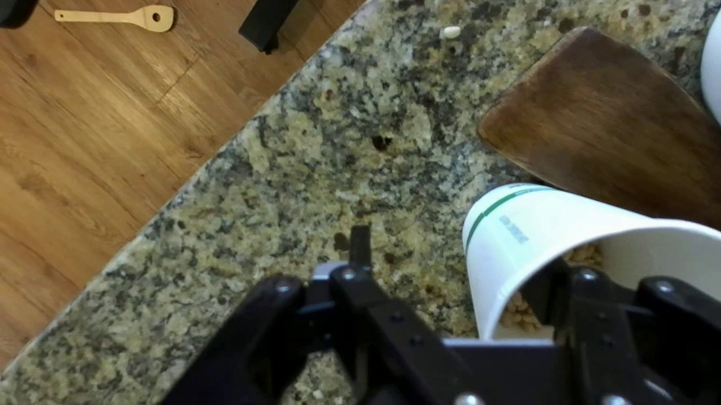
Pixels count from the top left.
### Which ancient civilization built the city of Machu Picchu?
The Inca civilization built Machu Picchu.

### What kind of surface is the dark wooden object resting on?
It is resting on a speckled, granite-look countertop.

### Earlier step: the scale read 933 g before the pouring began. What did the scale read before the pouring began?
933 g

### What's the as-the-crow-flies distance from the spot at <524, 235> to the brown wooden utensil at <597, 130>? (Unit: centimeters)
about 9.1 cm

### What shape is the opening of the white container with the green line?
Its opening is round.

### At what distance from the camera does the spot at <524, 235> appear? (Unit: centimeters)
about 15.6 cm

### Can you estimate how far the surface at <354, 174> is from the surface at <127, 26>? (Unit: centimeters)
about 109.8 cm

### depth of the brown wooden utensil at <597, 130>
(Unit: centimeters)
about 20.7 cm

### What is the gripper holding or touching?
A white paper cup

